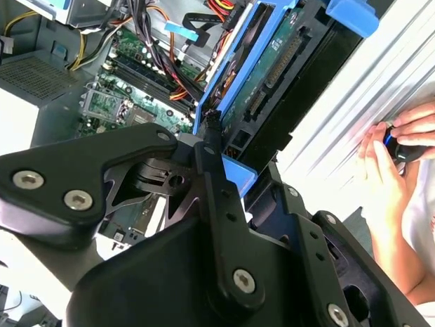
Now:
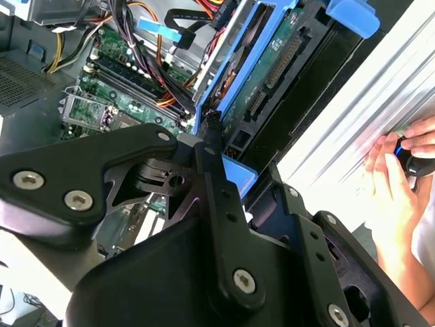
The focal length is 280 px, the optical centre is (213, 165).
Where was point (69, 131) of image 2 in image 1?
[88, 124]
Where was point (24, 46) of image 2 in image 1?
[49, 46]
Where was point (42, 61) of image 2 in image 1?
[65, 60]
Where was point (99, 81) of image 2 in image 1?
[117, 77]
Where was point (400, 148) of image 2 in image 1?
[390, 136]
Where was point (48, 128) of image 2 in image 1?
[68, 121]
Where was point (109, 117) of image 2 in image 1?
[124, 111]
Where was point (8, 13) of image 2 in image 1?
[51, 18]
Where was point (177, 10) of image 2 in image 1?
[192, 14]
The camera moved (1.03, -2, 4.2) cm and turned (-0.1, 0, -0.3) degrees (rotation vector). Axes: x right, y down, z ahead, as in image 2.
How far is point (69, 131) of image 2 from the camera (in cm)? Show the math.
Match in image 1: (88, 124)
Lens distortion: small
Without the rotation = (88, 124) rotated by (0.1, 0, 0.3) degrees = (88, 123)
Disparity in x = 88 - 69 = 19 px
Pixels from centre = 88 - 213 = -125 px
Depth = (focal length * move right - pixels from centre * move ahead) / disparity = (280 * 1.03 - (-125) * 4.2) / 19 = (288.4 - (-525)) / 19 = 813.4 / 19 = 42.8 cm
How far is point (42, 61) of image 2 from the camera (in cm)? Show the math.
Match in image 1: (65, 60)
Lens distortion: small
Without the rotation = (65, 60) rotated by (0.1, 0, 0.3) degrees = (65, 59)
Disparity in x = 65 - 42 = 23 px
Pixels from centre = 65 - 213 = -148 px
Depth = (focal length * move right - pixels from centre * move ahead) / disparity = (280 * 1.03 - (-148) * 4.2) / 23 = (288.4 - (-621.6)) / 23 = 910 / 23 = 39.6 cm
